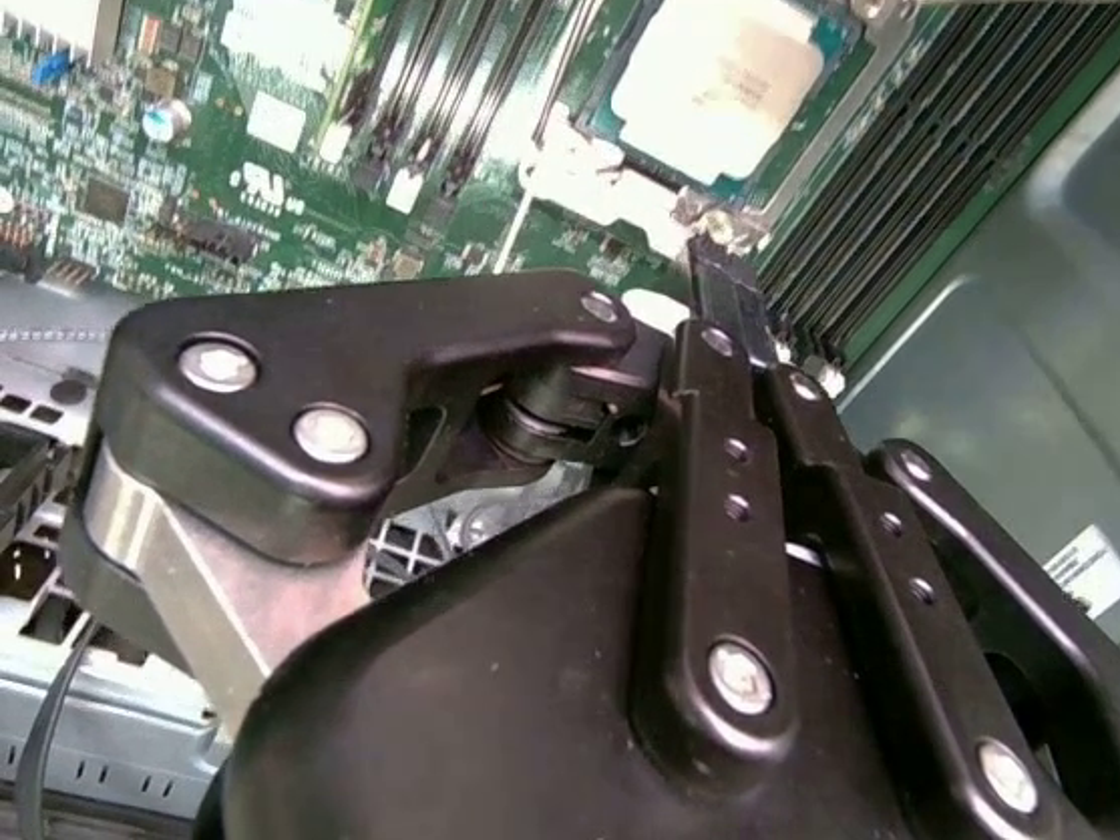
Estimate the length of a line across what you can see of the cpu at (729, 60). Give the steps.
True size: about 5.7 cm
Endpoints: (642, 5), (823, 120)
Apparent size = sqrt((823 - 642)^2 + (120 - 5)^2) = 214 px
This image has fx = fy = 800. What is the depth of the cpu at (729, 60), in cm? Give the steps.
Depth = focal length * true size / apparent size = 800 * 5.7 / 214 = 21.3 cm
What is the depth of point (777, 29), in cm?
19.3
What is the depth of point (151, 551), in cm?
7.1
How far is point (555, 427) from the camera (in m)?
0.11
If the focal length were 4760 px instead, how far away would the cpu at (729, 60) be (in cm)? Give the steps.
Depth = focal length * true size / apparent size = 4760 * 5.7 / 214 = 126.8 cm
